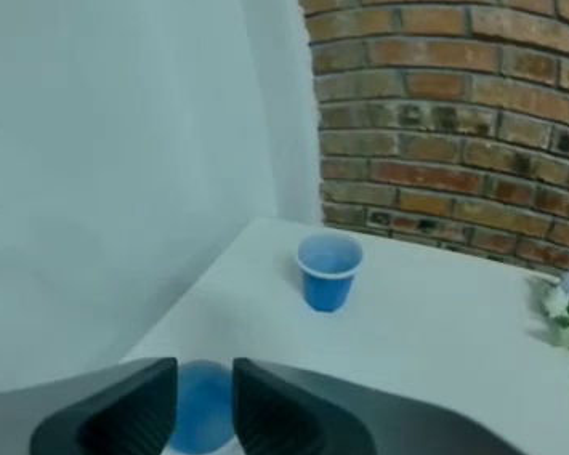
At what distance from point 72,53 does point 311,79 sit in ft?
1.42

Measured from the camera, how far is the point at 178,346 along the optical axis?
0.24 meters

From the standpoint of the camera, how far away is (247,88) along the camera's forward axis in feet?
1.12

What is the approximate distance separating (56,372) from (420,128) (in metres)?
0.75

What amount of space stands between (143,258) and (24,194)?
0.20 m

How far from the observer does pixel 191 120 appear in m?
0.39

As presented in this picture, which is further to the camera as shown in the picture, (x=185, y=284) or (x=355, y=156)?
(x=355, y=156)

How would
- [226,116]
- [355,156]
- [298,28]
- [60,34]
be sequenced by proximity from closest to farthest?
1. [60,34]
2. [226,116]
3. [298,28]
4. [355,156]

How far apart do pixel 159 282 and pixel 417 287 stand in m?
0.40

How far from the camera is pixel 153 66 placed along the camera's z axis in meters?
0.30

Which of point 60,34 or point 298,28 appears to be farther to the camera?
point 298,28

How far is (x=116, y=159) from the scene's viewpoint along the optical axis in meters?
0.28

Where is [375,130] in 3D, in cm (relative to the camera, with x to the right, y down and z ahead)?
(19.3, -19.5, 49.6)

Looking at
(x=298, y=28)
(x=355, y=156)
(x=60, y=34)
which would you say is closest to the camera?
(x=60, y=34)

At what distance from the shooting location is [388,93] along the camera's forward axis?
448mm

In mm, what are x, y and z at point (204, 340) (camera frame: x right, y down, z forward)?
(-88, 134, 255)

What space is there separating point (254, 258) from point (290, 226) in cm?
9.9

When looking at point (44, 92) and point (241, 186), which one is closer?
point (44, 92)

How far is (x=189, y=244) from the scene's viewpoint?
0.44m

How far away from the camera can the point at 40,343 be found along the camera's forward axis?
18.6cm

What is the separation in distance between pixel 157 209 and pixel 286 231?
0.727 ft

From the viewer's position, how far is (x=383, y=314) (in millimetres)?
282

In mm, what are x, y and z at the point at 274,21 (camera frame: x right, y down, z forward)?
(7, -347, 351)
